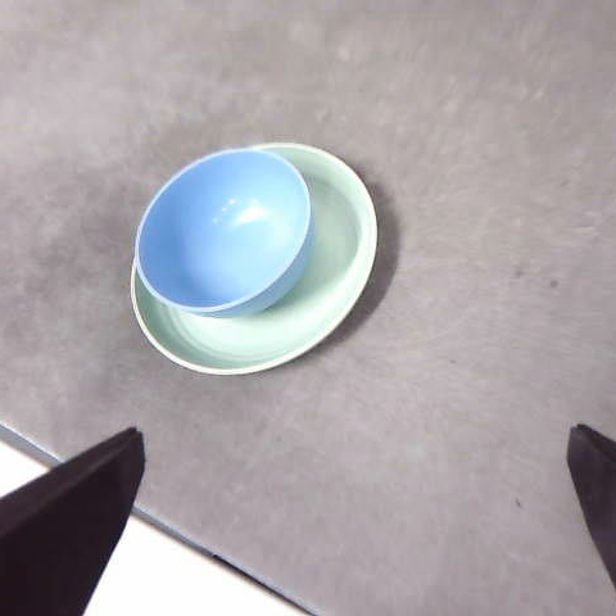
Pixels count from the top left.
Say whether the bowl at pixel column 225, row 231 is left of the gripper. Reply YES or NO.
YES
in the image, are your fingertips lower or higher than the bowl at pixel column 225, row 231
The fingertips are lower in the image.
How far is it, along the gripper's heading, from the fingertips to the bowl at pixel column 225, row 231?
That'd be 36.0 centimeters.
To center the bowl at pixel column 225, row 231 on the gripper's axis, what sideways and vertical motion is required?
It's 10.7 centimeters left and 4.2 centimeters down.
